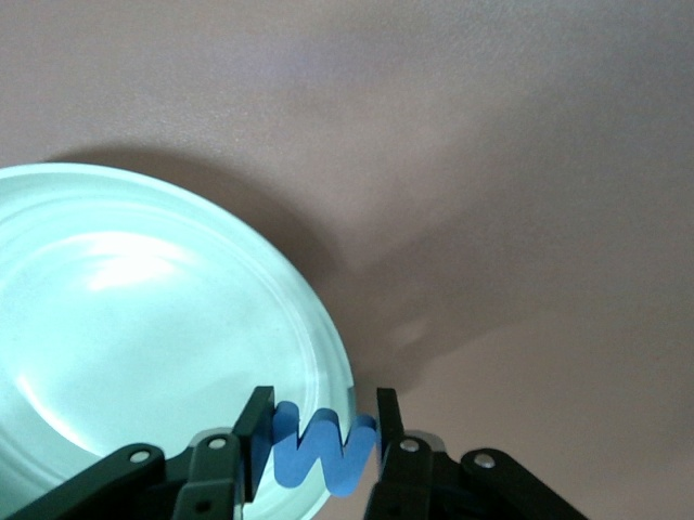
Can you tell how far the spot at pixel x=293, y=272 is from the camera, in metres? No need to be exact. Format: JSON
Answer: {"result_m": 0.16}
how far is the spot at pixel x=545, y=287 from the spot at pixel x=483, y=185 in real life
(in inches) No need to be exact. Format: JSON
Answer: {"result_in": 2}
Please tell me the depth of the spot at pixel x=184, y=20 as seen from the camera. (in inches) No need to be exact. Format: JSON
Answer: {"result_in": 6}
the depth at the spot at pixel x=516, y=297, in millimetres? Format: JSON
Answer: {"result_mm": 185}
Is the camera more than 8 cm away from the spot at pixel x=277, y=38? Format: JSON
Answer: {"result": true}
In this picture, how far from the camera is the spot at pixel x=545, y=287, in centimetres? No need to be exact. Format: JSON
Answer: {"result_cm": 18}
